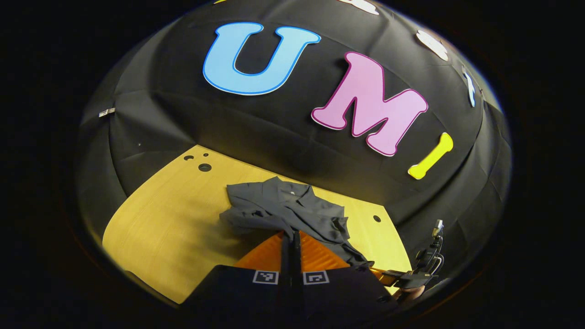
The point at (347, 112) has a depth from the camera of 370 mm.
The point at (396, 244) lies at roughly 423 mm from the camera.
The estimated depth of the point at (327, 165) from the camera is 524 mm.
